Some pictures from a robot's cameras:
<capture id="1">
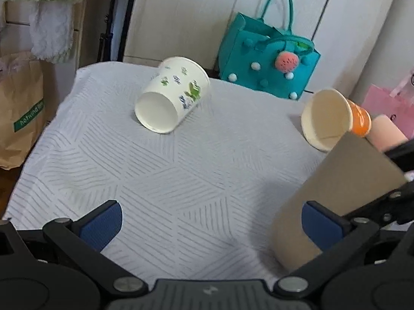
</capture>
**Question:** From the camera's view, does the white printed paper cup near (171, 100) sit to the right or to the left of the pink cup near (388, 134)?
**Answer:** left

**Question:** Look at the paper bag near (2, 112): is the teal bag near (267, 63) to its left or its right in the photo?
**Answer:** right

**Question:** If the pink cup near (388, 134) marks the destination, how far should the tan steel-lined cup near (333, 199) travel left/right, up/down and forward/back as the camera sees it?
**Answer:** 0.241 metres to the right / 0.044 metres up / 0.263 metres forward

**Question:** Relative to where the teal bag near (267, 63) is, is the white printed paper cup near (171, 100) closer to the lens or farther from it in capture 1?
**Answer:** closer

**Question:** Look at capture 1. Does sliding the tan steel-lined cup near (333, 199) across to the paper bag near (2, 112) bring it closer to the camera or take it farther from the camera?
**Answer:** farther

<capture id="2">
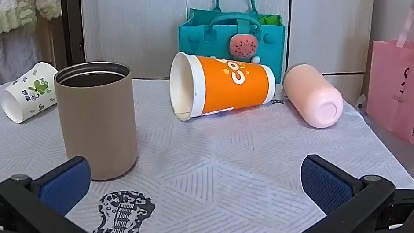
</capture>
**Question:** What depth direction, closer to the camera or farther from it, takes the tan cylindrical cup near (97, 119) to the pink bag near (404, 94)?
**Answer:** farther

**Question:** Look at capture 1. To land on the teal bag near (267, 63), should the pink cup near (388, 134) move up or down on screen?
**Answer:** up

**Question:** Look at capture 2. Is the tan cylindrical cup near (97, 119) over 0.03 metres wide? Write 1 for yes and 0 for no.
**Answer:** 1

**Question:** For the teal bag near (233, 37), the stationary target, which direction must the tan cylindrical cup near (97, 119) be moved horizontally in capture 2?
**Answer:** right

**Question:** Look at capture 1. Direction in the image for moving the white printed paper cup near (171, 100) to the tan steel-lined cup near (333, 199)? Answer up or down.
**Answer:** down

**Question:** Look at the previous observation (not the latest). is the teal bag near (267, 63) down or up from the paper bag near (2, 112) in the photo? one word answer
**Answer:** up

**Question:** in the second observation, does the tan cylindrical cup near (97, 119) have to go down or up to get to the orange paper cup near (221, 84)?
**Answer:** up

